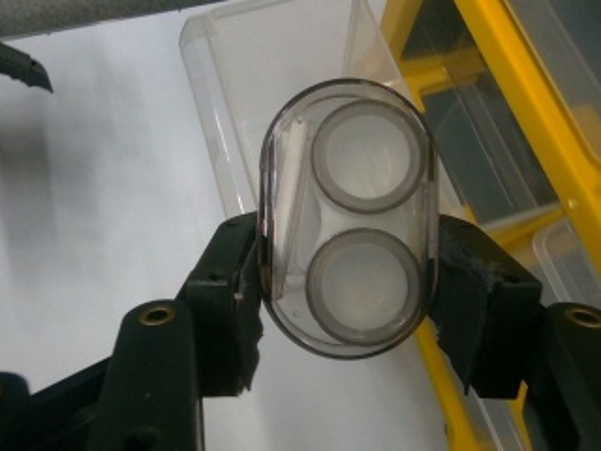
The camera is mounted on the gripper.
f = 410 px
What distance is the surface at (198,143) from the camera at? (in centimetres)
Roughly 36.6 centimetres from the viewpoint.
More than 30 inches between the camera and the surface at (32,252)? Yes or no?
No
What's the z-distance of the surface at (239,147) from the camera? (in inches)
That's 14.4 inches.
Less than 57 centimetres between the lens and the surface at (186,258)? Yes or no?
Yes
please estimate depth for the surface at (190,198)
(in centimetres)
35.0 centimetres or so.
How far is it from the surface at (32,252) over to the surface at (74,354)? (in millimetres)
My estimate is 91 millimetres.
